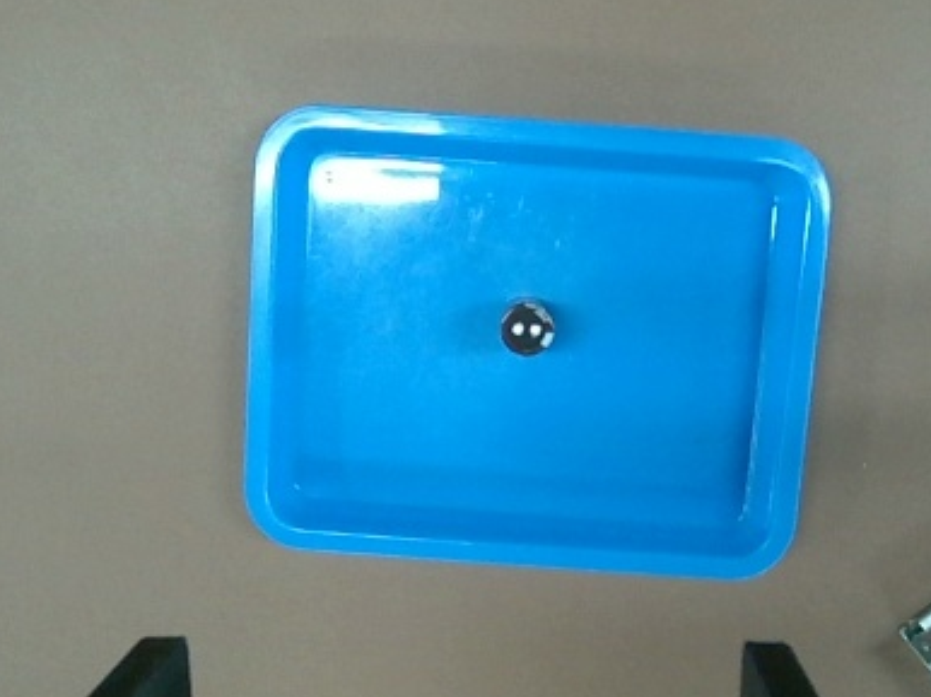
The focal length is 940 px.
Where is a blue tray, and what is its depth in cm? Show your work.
Location: (288, 473)
Endpoints: (249, 324), (814, 363)
Size in the image = √((814 - 249)² + (363 - 324)²) = 566 px
Actual size ≈ 33.3 cm
Distance = focal length × actual size / size in the image = 940 × 33.3 / 566 = 55.3 cm
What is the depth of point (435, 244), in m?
0.571
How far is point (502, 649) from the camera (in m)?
0.605
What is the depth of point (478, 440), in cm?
58.7
